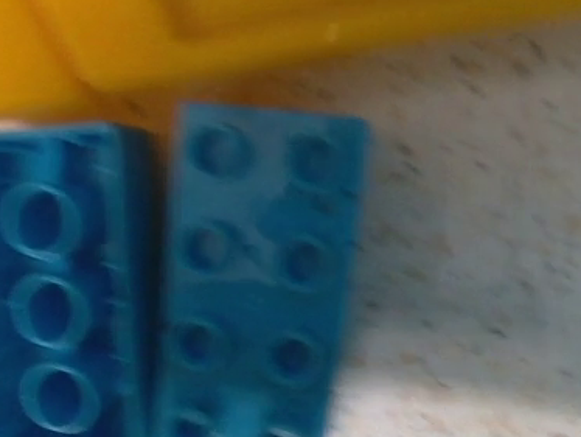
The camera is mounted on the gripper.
What is the depth value of the spot at 421,173?

approx. 117 millimeters

Is the spot at 392,305 or is the spot at 139,44 the farther one from the camera?

the spot at 392,305

Range to the spot at 532,58?

approx. 114 millimeters

How far does the camera sit from the spot at 188,333?

approx. 104 millimeters

the camera and the spot at 5,417 less than 200 millimeters apart? Yes or no?

yes

